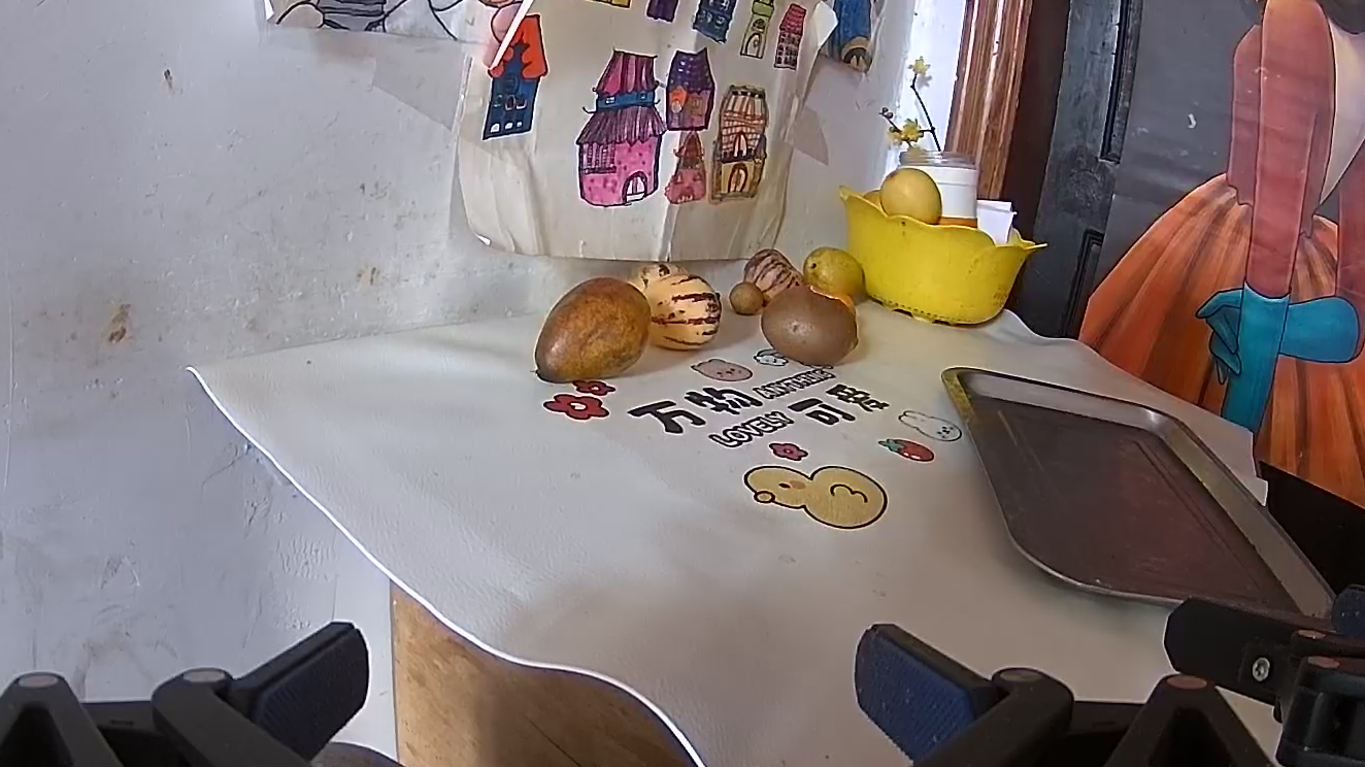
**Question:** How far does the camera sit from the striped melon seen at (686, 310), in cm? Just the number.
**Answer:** 46.4

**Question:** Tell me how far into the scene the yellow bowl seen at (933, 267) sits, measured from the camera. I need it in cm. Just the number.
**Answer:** 63.8

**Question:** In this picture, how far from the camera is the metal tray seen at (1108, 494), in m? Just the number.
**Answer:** 0.366

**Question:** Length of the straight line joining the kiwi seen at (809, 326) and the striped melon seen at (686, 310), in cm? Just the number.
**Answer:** 8.6

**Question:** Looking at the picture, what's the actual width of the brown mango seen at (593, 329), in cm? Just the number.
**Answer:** 5.8

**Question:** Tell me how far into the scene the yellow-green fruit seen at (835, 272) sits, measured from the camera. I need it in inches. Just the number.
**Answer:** 26.0

